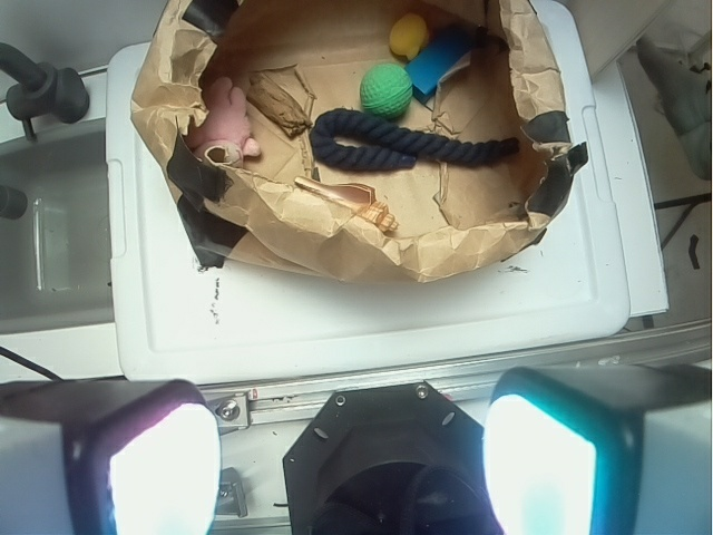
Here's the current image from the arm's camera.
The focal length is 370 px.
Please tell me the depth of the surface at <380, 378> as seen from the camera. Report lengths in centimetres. Close to 29.1 cm.
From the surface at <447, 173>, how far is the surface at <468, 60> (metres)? I'd say 0.090 m.
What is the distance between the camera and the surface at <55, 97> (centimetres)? 31.6 cm from the camera.
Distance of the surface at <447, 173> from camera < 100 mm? no
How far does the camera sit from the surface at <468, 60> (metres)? Approximately 0.280 m.
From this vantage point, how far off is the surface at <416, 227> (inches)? 11.4 in, roughly.
